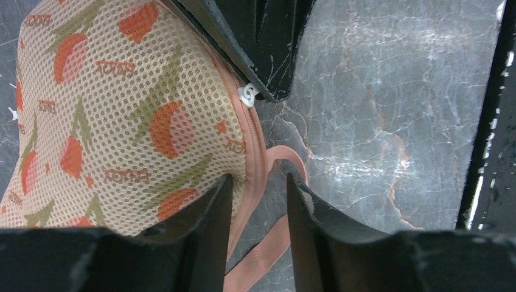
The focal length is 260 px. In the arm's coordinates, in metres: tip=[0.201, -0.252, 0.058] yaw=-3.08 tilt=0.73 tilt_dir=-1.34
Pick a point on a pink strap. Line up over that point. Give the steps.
Pink strap: pixel (253, 267)
Going straight down, the gripper lands at: (258, 179)
Error right in the image ~ -0.013 m
Error up in the image ~ -0.087 m
Image right, in the arm's axes = (cos(yaw), sin(yaw)) = (cos(-3.08), sin(-3.08)) = (-0.998, -0.062)
Image up, in the arm's axes = (-sin(yaw), cos(yaw)) = (0.062, -0.998)
Move = error right * image right + error up * image up = -0.013 * (-0.998, -0.062) + (-0.087) * (0.062, -0.998) = (0.008, 0.088) m
New position = tip + move = (0.201, -0.252) + (0.008, 0.088) = (0.209, -0.164) m
Distance to move = sqrt(0.008**2 + 0.088**2) = 0.088 m
Lined up to begin with (within 0.02 m)? 0.088 >= 0.02, so no
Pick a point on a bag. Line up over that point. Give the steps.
Bag: pixel (139, 121)
Going straight down, the gripper lands at: (258, 179)
Error right in the image ~ -0.055 m
Error up in the image ~ 0.035 m
Image right, in the arm's axes = (cos(yaw), sin(yaw)) = (cos(-3.08), sin(-3.08)) = (-0.998, -0.062)
Image up, in the arm's axes = (-sin(yaw), cos(yaw)) = (0.062, -0.998)
Move = error right * image right + error up * image up = -0.055 * (-0.998, -0.062) + 0.035 * (0.062, -0.998) = (0.057, -0.032) m
New position = tip + move = (0.201, -0.252) + (0.057, -0.032) = (0.258, -0.284) m
Distance to move = sqrt(0.057**2 + (-0.032)**2) = 0.065 m
Lined up to begin with (within 0.02 m)? 0.065 >= 0.02, so no
